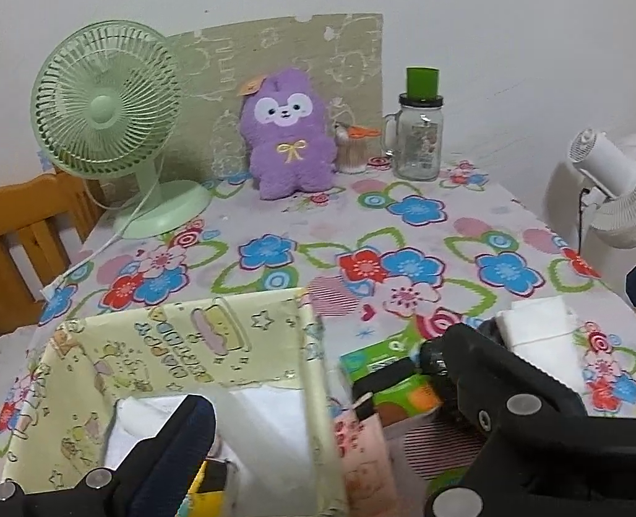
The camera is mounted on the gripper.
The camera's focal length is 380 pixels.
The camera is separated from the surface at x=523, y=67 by 25.3 inches.
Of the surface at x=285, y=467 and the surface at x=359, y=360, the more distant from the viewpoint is the surface at x=359, y=360.
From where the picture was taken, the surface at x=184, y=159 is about 26.3 inches away.
